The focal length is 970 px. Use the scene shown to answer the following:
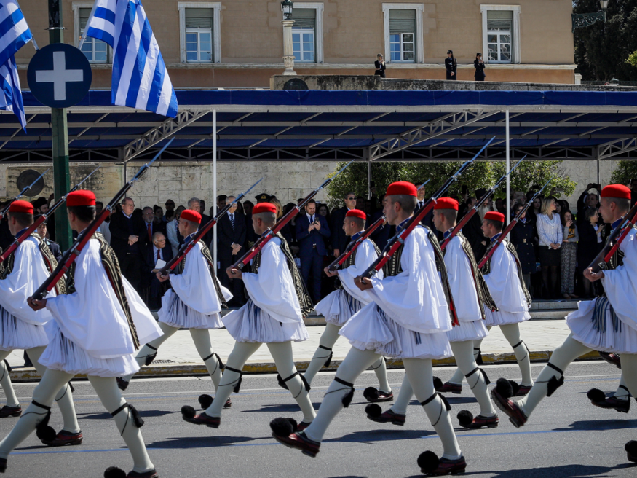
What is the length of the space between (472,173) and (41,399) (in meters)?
29.8

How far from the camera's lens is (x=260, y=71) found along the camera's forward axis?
129 ft

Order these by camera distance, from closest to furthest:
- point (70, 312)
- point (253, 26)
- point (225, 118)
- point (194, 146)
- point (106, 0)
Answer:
point (70, 312) → point (106, 0) → point (225, 118) → point (194, 146) → point (253, 26)

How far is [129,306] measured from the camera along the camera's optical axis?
21.5 feet

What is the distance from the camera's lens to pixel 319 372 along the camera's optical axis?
12.1 meters

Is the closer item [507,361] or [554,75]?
[507,361]

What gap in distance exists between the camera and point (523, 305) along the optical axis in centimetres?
1027

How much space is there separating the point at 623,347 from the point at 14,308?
16.0 feet

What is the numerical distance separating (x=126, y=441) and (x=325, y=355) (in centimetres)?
383

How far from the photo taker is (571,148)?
23917 mm

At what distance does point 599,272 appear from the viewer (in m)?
7.41

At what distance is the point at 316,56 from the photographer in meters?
40.3

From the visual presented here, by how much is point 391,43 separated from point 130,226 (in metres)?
26.3

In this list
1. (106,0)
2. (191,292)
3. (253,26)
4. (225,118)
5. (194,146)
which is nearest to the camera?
(191,292)

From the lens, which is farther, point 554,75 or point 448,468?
point 554,75

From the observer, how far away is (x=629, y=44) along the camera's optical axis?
5192 cm

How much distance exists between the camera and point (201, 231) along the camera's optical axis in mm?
9945

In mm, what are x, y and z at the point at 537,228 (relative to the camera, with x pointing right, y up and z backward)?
(4088, 197, -18121)

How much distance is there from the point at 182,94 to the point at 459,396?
26.7 feet

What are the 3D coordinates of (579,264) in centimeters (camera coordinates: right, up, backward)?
(494, -49, -1838)

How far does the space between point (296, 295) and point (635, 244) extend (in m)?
2.97

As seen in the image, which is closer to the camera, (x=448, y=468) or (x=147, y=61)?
(x=448, y=468)

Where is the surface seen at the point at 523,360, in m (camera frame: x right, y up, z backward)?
(2.11, -1.25, -10.02)
